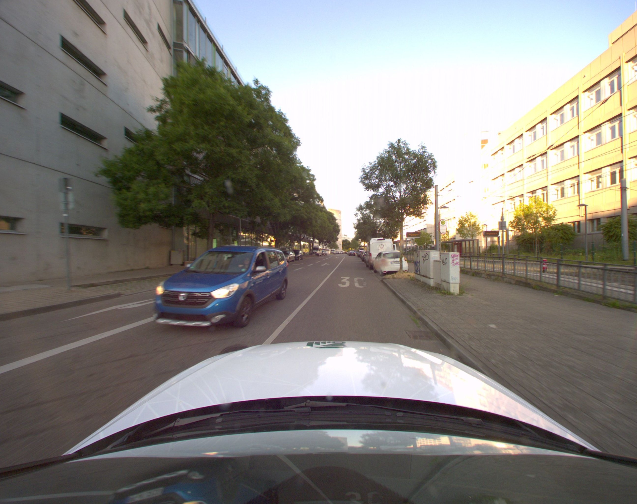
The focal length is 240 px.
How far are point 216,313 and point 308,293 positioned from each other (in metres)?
4.97

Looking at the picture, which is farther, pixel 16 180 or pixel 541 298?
pixel 16 180

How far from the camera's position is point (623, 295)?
21.8 feet

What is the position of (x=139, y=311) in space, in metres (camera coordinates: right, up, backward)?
(-4.75, -1.56, -6.18)

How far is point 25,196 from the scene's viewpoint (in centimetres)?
829

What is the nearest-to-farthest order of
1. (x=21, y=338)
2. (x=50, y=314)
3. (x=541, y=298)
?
(x=21, y=338)
(x=50, y=314)
(x=541, y=298)

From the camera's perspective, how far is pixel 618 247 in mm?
18190

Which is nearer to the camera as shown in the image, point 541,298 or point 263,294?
point 263,294

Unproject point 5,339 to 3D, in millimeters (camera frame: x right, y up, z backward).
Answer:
(-5535, -1531, -4153)

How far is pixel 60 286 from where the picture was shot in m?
8.27

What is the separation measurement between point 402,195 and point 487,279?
19.7 feet

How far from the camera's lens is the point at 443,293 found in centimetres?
801

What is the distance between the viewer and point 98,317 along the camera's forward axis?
5619 mm

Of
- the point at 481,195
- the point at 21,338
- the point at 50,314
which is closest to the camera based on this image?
the point at 21,338

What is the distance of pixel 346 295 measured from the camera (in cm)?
858

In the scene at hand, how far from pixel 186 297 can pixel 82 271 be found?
992 centimetres

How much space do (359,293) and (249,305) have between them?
4.82 meters

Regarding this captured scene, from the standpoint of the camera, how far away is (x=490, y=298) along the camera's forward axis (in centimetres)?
718

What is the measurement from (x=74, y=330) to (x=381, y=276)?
13.3 metres

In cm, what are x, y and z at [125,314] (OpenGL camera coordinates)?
(-493, -156, -595)

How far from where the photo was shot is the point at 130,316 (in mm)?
5645

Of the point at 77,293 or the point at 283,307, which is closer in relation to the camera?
the point at 283,307

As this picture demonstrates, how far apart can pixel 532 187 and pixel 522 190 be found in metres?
2.33
